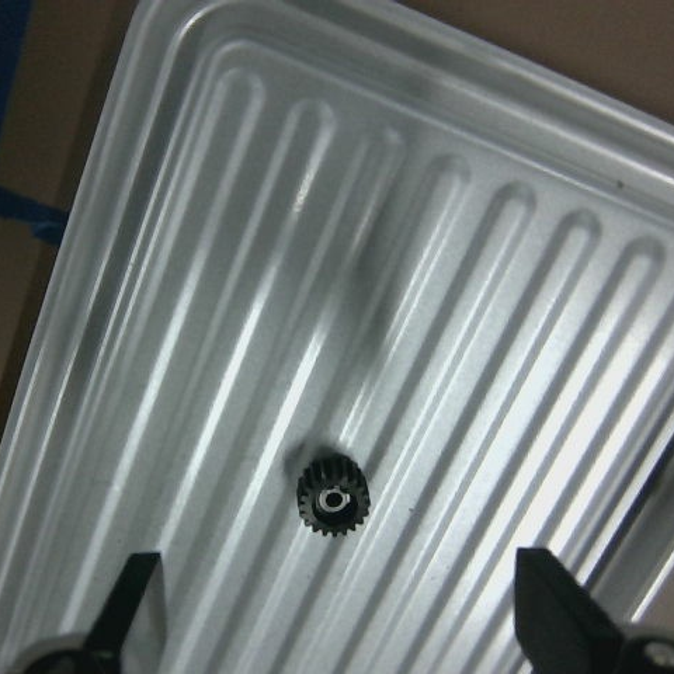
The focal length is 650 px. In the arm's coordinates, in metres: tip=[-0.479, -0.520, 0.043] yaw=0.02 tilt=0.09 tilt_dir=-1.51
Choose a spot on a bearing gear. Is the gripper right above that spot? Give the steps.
Bearing gear: at (333, 492)
Spot straight below the gripper: (327, 506)
Error right in the picture ≈ 0.002 m
Error up in the picture ≈ 0.004 m
Picture right, in the arm's axes = (cos(yaw), sin(yaw)) = (cos(0.02), sin(0.02)) = (1.000, 0.020)
Picture up, in the arm's axes = (-sin(yaw), cos(yaw)) = (-0.020, 1.000)
Move = error right × picture right + error up × picture up = 0.002 × (1.000, 0.020) + 0.004 × (-0.020, 1.000) = (0.002, 0.004) m
New position = tip + move = (-0.479, -0.520) + (0.002, 0.004) = (-0.477, -0.516) m
Distance to move = √(0.002² + 0.004²) = 0.004 m
Lined up (within 0.02 m)? 0.004 < 0.02, so yes
